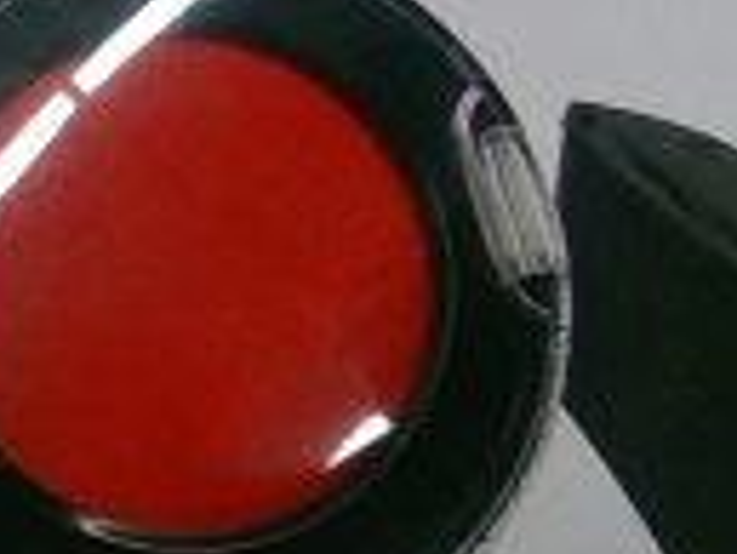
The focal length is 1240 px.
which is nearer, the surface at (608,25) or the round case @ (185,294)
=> round case @ (185,294)
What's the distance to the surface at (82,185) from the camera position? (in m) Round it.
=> 0.08
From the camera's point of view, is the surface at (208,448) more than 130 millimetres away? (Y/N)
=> N
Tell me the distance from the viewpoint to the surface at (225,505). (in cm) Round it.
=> 8
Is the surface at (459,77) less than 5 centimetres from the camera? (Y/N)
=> N
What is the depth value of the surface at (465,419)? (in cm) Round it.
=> 9
